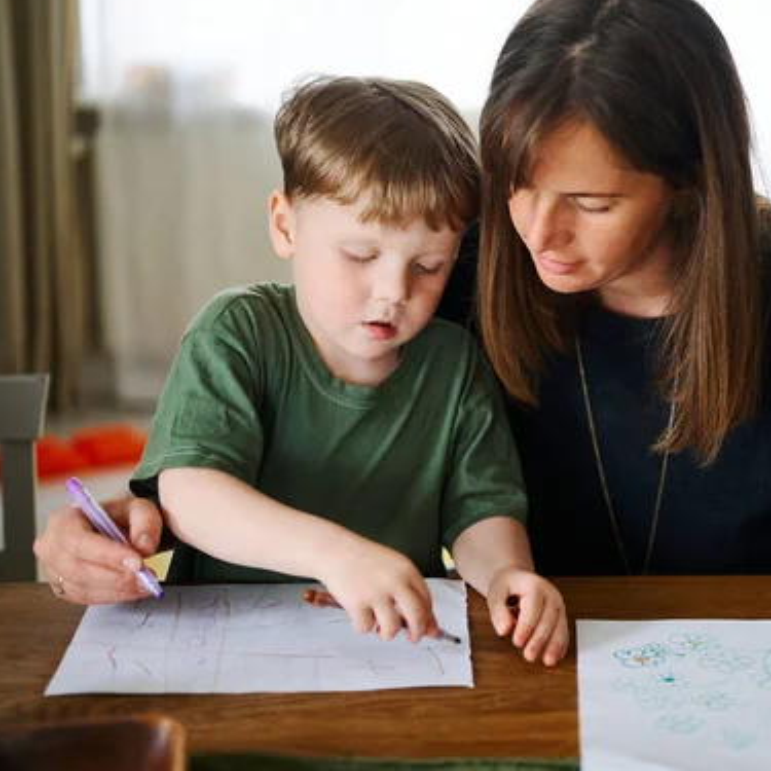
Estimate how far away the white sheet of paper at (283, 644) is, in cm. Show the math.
Edges: (65, 647), (469, 636)
True size ≈ 29.2 cm
Size in pixels = √((469 - 65)² + (647 - 636)²) = 404 px
Focal length ≈ 1470 px
Distance from the camera = focal length · true size / size in pixels = 1470 · 29.2 / 404 = 106.2 cm
